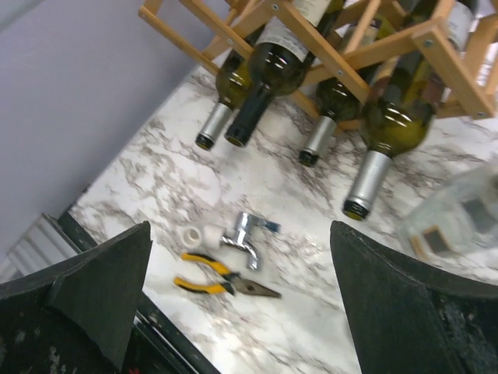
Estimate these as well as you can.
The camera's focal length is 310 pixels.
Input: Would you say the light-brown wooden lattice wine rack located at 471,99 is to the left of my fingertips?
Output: no
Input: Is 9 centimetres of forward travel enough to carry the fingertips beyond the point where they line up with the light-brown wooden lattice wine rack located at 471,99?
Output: no
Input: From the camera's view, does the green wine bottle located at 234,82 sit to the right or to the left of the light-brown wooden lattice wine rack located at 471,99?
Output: left
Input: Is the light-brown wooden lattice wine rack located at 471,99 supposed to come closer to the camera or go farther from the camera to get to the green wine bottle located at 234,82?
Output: farther
